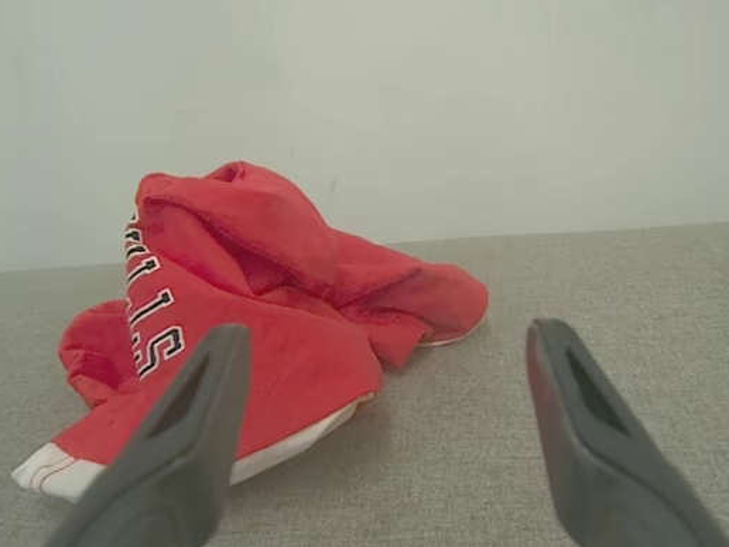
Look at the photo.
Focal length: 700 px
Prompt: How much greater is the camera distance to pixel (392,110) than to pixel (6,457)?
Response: about 12.7 inches

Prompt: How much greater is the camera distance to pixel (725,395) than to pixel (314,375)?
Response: about 1.8 inches

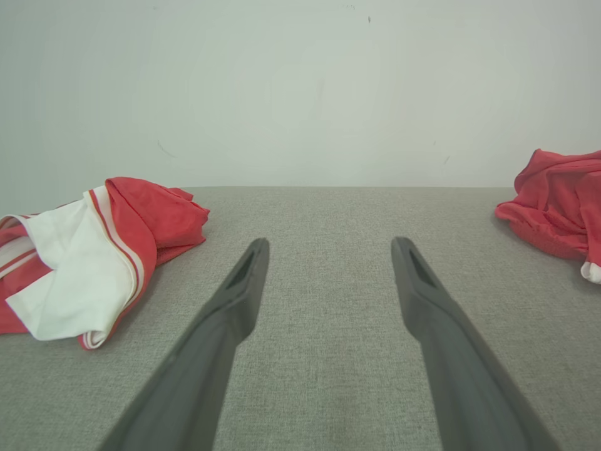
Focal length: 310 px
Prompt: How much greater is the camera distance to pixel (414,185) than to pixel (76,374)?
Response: about 17.2 inches

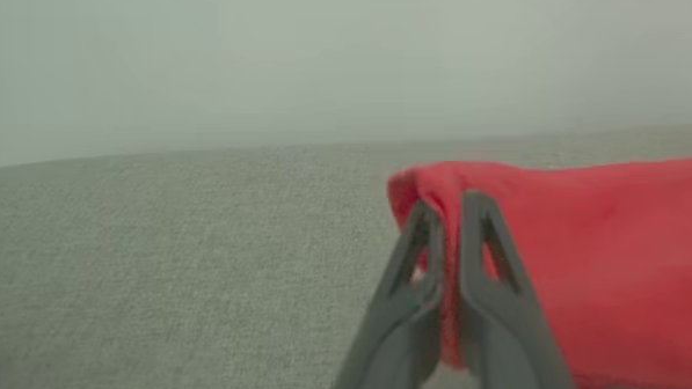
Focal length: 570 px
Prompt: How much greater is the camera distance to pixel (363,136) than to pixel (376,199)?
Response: about 8.3 inches

